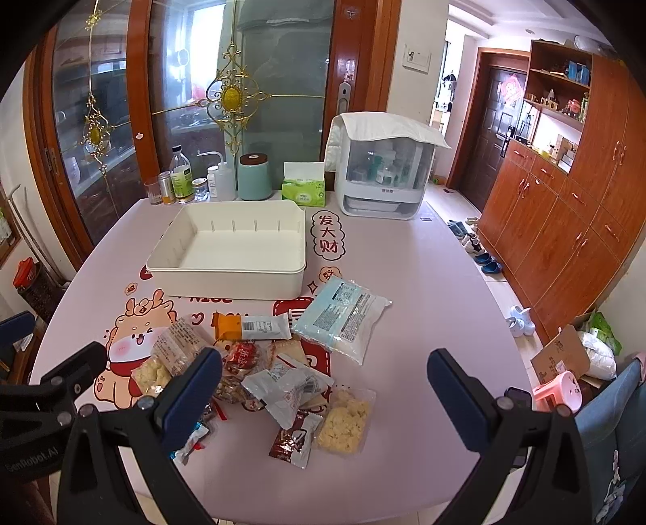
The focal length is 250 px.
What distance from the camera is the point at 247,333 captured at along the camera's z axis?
1.234 feet

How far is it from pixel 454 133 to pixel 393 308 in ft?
10.80

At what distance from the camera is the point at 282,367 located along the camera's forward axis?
0.31 meters

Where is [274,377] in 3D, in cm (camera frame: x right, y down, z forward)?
(-6.2, 12.6, 28.9)

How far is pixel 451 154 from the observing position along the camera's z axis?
270.3 cm

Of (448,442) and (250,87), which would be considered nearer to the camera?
(448,442)

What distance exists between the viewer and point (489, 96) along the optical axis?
74.75 inches

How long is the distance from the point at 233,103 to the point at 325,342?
73.7cm

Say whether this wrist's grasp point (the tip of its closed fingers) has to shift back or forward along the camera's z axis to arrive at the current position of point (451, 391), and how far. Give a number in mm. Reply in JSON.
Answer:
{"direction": "back", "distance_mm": 49}

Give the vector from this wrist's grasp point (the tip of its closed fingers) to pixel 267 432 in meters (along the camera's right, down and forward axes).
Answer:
(-0.082, 0.185, 0.167)

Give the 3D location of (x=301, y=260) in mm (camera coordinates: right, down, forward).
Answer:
(-38, -30, 428)

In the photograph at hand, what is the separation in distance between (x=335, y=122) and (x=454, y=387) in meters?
0.72

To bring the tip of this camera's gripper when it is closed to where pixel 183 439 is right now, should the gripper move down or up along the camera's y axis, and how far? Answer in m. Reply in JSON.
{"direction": "down", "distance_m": 0.022}

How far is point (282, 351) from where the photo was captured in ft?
1.24

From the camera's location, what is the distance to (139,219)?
64.2 cm

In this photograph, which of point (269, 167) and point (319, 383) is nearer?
point (319, 383)

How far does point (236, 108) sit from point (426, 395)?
0.89 meters

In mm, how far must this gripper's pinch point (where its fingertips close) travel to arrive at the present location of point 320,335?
274

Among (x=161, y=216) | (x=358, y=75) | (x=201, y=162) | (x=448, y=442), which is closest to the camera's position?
(x=448, y=442)

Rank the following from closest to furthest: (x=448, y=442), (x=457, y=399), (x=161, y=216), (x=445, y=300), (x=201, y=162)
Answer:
1. (x=457, y=399)
2. (x=448, y=442)
3. (x=445, y=300)
4. (x=161, y=216)
5. (x=201, y=162)

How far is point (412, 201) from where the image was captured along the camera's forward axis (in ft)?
2.15

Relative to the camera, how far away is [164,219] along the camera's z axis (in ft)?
2.13

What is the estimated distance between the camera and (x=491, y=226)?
1.86 m

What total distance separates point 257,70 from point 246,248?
0.56m

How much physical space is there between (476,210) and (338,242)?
280.1cm

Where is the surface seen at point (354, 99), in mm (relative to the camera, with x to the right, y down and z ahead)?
(95, -549, 611)

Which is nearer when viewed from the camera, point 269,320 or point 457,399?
point 457,399
